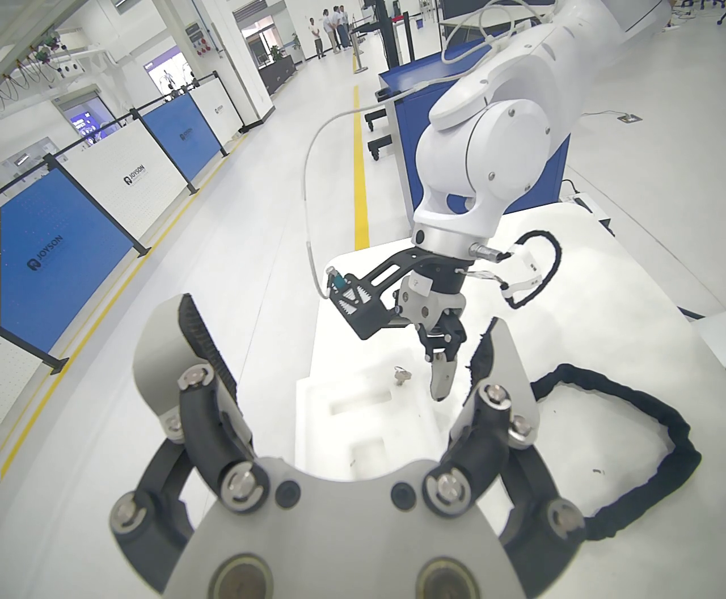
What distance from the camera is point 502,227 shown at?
593 millimetres

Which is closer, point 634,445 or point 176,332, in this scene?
point 176,332

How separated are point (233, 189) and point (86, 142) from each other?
1509 millimetres

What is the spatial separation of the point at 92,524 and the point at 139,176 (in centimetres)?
341.4

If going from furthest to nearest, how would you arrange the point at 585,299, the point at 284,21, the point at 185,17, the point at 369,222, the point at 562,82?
the point at 284,21 → the point at 185,17 → the point at 369,222 → the point at 585,299 → the point at 562,82

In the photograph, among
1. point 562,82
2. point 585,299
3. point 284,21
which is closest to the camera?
point 562,82

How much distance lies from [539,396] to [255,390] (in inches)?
47.52

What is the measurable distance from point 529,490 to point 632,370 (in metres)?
0.43

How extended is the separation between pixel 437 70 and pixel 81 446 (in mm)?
2492

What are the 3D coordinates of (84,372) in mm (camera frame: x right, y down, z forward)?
(-1917, 496, 1864)

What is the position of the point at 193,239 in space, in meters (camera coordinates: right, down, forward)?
(-1.596, -0.674, 2.763)

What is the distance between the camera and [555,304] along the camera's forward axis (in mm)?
441

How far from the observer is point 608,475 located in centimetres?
28.3

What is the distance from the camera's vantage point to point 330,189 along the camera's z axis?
7.906ft

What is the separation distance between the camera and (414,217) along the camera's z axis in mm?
271

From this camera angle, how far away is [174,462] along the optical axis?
77mm

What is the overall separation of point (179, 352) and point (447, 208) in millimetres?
267

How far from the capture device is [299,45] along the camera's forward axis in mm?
5638

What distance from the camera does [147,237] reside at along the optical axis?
10.314ft

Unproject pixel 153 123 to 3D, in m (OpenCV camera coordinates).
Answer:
(-2.520, -2.342, 3.333)

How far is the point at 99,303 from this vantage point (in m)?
2.52

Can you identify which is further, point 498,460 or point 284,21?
point 284,21

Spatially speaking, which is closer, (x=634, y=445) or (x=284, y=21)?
(x=634, y=445)
